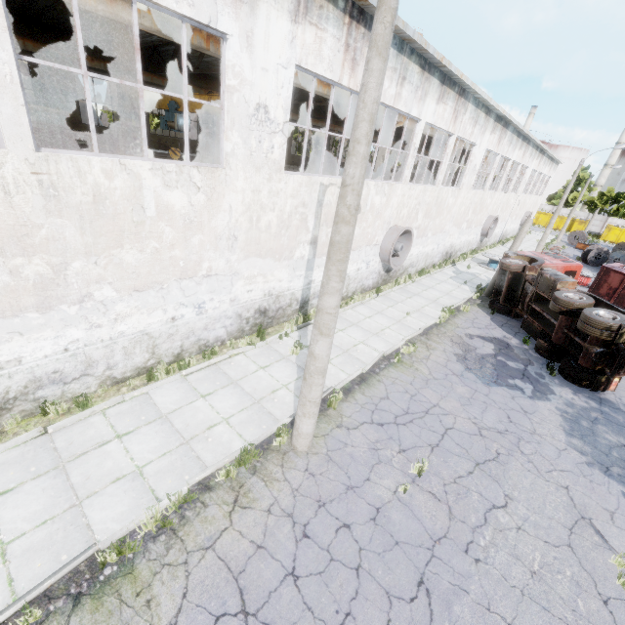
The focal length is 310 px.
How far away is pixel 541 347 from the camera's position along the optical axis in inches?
513

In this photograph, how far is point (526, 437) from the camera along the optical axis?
8.70 m

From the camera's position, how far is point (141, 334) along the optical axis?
8.04 m

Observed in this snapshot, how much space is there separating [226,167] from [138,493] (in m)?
7.41

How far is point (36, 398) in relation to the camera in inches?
270

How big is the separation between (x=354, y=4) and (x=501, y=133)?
59.5 feet

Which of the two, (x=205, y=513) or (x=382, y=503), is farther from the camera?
(x=382, y=503)

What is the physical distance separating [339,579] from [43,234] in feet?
26.2

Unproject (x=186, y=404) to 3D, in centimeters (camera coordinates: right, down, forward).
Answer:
(-319, 233, 789)

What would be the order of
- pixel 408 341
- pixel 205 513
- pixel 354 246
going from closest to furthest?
pixel 205 513, pixel 408 341, pixel 354 246

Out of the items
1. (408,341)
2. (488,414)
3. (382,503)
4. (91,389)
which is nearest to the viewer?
(382,503)

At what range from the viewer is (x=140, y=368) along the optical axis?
8430 millimetres

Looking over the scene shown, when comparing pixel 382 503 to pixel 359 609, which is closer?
pixel 359 609

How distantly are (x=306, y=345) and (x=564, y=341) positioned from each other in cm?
1055

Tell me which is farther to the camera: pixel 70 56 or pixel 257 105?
pixel 70 56

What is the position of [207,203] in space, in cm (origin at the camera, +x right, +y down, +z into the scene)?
(-265, -275, 790)

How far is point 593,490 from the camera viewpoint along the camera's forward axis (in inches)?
294

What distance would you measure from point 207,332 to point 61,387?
3.71m

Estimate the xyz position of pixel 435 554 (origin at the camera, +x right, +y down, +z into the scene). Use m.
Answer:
(2.24, 4.41, 5.70)

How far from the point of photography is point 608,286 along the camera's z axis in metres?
16.1

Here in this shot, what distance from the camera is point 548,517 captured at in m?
6.69

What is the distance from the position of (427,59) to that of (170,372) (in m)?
14.6

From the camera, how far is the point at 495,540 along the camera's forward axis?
6082mm
